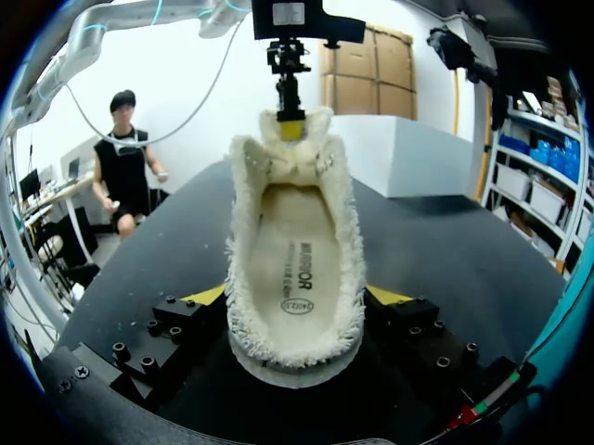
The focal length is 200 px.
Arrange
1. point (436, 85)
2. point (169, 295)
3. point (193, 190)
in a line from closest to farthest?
point (169, 295)
point (193, 190)
point (436, 85)

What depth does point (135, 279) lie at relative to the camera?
5.13 inches

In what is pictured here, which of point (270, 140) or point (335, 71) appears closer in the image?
point (270, 140)

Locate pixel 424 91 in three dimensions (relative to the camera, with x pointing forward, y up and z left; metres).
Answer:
(1.118, 1.066, -1.052)

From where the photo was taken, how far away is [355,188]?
35.9 cm

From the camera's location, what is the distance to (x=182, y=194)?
33.3 cm

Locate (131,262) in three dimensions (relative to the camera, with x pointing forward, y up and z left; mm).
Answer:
(150, -46, 177)

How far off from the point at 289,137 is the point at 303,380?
19.6 cm

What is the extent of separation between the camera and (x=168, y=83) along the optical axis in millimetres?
1045

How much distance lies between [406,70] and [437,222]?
5.396 ft

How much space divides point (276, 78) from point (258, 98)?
208 mm

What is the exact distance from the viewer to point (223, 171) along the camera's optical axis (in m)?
0.498

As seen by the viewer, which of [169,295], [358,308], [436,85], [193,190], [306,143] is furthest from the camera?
[436,85]

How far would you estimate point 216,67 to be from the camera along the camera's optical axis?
41.79 inches

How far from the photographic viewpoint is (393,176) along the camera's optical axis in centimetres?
30.5

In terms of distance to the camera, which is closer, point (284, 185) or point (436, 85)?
point (284, 185)

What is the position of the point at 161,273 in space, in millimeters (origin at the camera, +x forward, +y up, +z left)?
(144, -49, 124)

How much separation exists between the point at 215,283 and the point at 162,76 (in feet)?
6.007

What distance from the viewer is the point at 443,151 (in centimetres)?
30.3

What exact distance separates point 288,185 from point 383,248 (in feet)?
0.381

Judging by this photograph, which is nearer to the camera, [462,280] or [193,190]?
[462,280]

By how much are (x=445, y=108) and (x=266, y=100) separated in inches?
54.51

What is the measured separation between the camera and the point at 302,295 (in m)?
0.111
